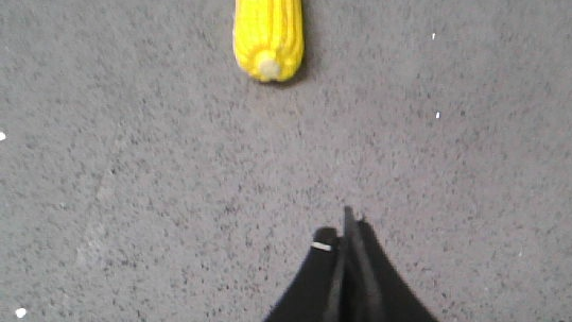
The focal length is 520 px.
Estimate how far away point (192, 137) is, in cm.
35.4
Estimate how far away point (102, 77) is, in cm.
39.1
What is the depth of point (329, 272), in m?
0.091
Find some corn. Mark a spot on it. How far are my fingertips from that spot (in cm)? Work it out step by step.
Where the fingertips would meet: pixel (349, 266), depth ~ 11.7 cm
Corn: pixel (267, 18), depth ~ 36.3 cm
Ahead = object depth - fingertip depth = 36.3 - 11.7 = 24.6 cm
Right of the fingertips ~ -5.0 cm
Down from the fingertips ~ -10.4 cm
Distance = sqrt(ahead**2 + right**2 + down**2) = sqrt(24.6**2 + (-5.0)**2 + (-10.4)**2) = 27.2 cm
